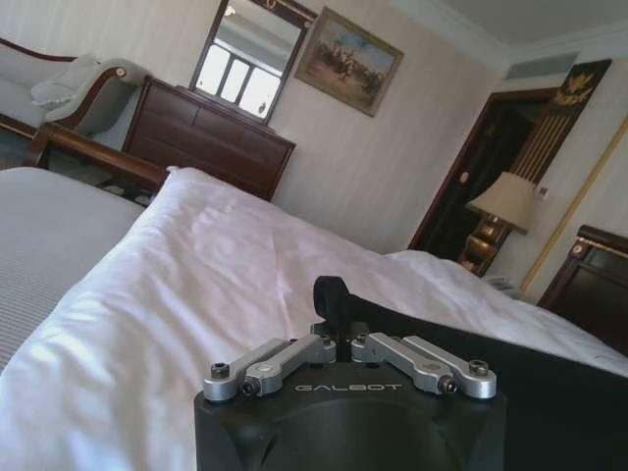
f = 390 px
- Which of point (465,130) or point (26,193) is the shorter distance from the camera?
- Point (26,193)
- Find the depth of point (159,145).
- 282cm
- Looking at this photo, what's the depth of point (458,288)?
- 155cm
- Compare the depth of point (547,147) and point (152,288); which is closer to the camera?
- Point (152,288)
